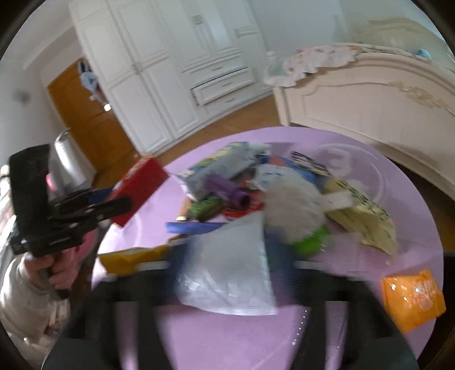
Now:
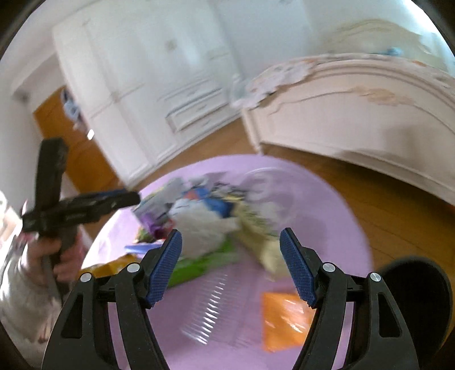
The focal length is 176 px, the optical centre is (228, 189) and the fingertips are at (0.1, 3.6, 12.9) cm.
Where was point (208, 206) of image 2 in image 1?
[304, 176]
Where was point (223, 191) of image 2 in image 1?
[305, 162]
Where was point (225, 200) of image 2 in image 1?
[314, 172]
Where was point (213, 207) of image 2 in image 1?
[308, 179]
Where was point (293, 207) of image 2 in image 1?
[380, 188]
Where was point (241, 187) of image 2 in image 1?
[317, 161]
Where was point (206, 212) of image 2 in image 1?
[307, 183]
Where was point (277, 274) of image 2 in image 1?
[394, 258]
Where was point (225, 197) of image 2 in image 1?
[312, 169]
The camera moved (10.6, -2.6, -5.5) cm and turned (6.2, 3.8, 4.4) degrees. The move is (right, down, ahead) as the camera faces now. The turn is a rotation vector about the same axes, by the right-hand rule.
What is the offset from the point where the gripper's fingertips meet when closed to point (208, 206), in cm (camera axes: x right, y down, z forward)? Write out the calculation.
Same point in image 1: (304, 176)
Lens distortion: small
Corrected for the turn = (304, 176) rotated by (-6.2, -3.8, -4.4) degrees = (290, 190)
Parallax in x = 290 − 208 = 82 px
Pixels from centre = 290 − 228 = 62 px
Depth = (focal length × move right − pixels from centre × move ahead) / parallax = (176 × 10.6 − 62 × (-5.5)) / 82 = (1865.6 − (-341)) / 82 = 2206.6 / 82 = 26.9 cm
Right of the camera = (x − centre x) × depth / focal length = (208 − 228) × 26.9 / 176 = -3.1 cm
Down from the camera = (y − centre y) × depth / focal length = (206 − 189) × 26.9 / 176 = 2.6 cm
Offset = (right, down, depth) − fingertips = (-3.1, 2.6, 26.9) − (0.1, 3.6, 12.9) = (-3.2, -1.0, 14.0) cm
Between the fingers? no
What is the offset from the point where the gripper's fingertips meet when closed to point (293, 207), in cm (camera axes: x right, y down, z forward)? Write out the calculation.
Same point in image 1: (380, 188)
Lens distortion: too large to triangulate
Depth ≈ 25.4 cm
Right of the camera ≈ 9.9 cm
Down from the camera ≈ 2.8 cm
Offset = (right, down, depth) − fingertips = (9.9, 2.8, 25.4) − (0.1, 3.6, 12.9) = (9.8, -0.8, 12.5) cm
Between the fingers? no
